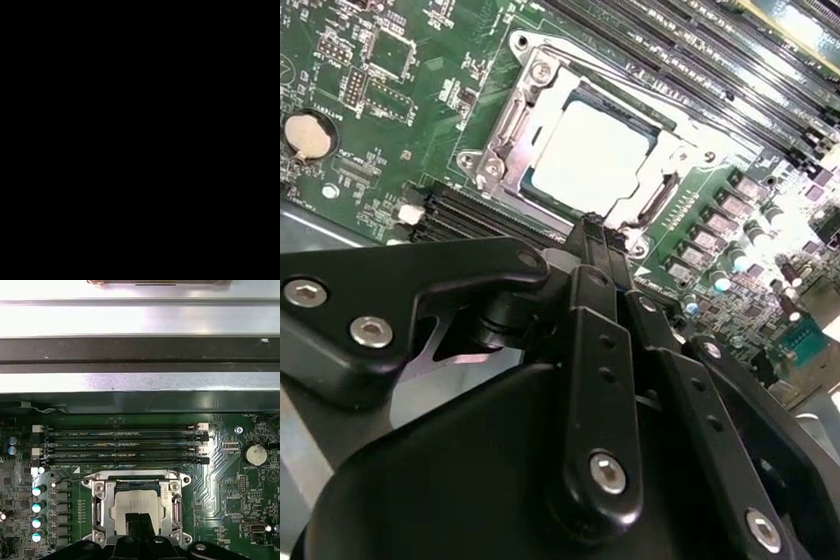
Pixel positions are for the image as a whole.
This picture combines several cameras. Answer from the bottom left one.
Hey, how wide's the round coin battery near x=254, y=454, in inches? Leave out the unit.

0.9

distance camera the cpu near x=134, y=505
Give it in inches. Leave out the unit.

8.6

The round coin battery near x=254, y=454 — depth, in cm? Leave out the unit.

22.5

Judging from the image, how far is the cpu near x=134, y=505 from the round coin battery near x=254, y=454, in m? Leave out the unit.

0.122

